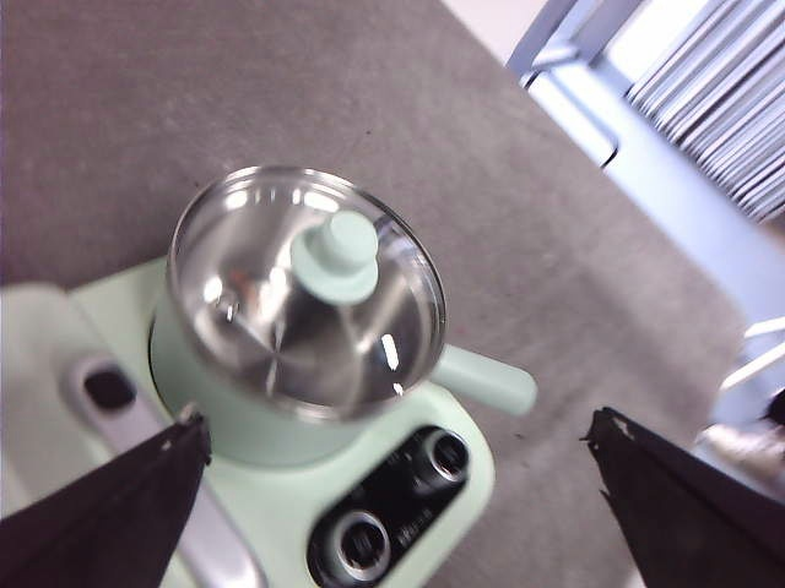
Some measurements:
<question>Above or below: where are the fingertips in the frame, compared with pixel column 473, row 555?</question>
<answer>Above</answer>
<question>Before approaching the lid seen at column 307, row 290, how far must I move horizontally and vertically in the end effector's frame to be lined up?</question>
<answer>Left: 4.9 centimetres and down: 2.7 centimetres</answer>
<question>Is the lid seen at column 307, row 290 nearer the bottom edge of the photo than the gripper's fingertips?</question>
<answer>No</answer>
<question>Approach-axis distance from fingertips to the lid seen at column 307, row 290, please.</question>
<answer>Around 16.2 centimetres</answer>
